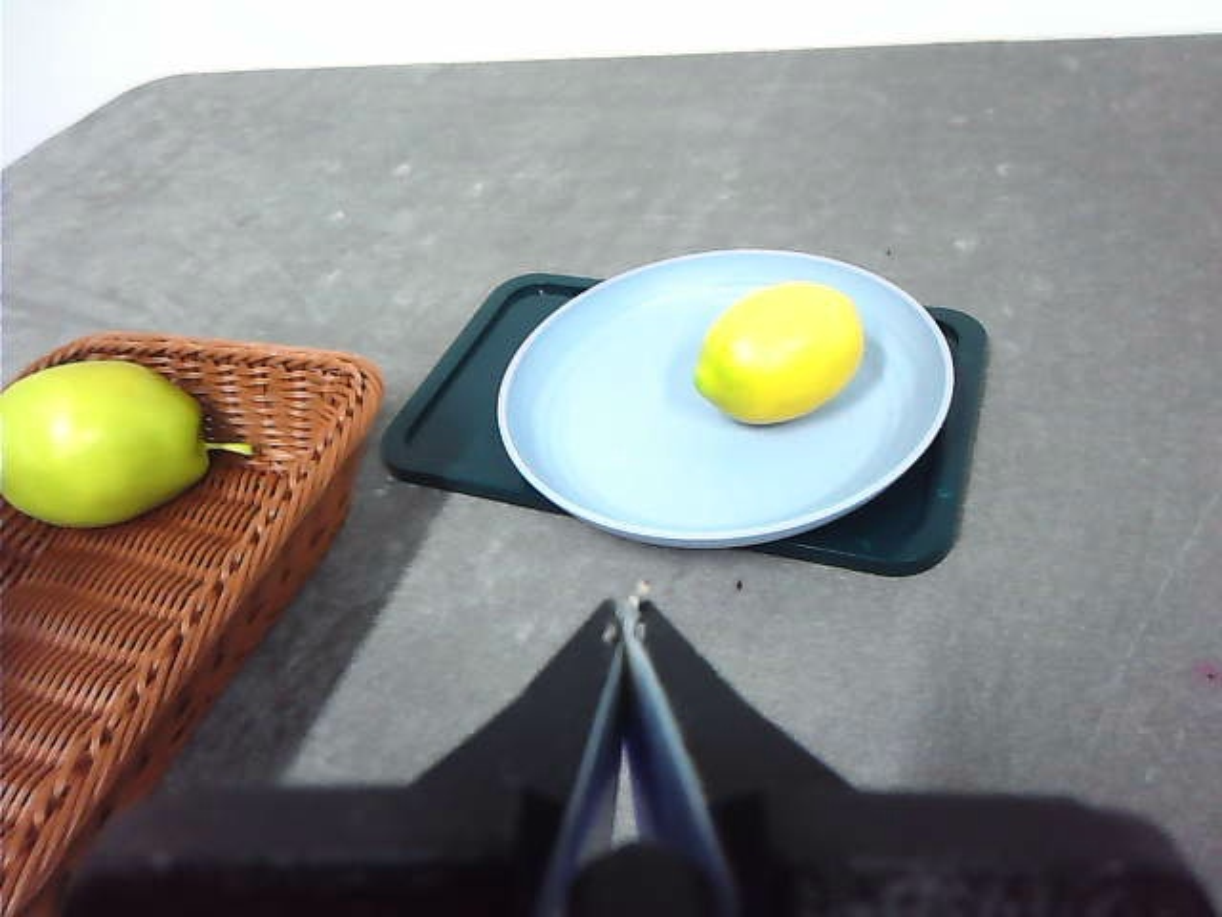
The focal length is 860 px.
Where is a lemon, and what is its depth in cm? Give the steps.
Location: (781, 352)
Edges: (699, 352), (863, 352)
Span in pixels = 863 − 699 = 164 px
Actual span ≈ 6.9 cm
Distance = focal length × actual span / span in pixels = 860 × 6.9 / 164 = 36.2 cm
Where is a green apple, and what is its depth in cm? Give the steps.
Location: (98, 440)
Edges: (126, 362), (126, 520)
Span in pixels = 520 − 362 = 158 px
Actual span ≈ 7.0 cm
Distance = focal length × actual span / span in pixels = 860 × 7.0 / 158 = 38.1 cm
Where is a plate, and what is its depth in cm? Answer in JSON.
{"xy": [613, 447], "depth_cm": 39.1}
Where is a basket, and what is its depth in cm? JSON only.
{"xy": [115, 629], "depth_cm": 35.9}
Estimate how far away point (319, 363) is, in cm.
38.5
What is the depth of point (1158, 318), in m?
0.405
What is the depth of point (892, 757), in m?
0.281
